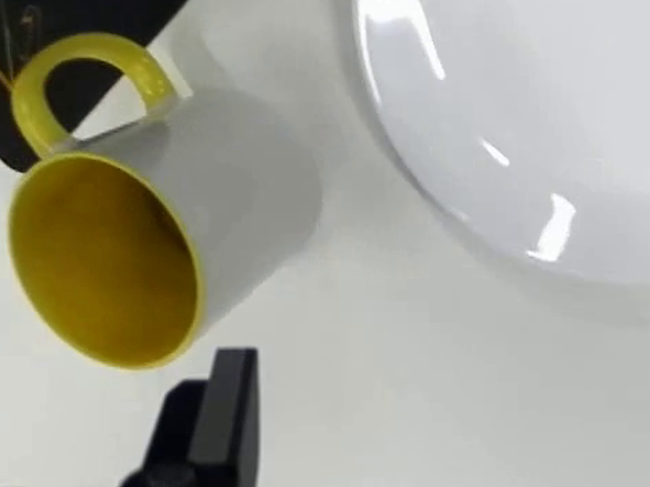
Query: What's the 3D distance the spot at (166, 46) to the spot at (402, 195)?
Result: 118 mm.
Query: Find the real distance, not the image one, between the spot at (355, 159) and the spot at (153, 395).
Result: 175 mm.
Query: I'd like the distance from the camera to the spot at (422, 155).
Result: 356 mm.
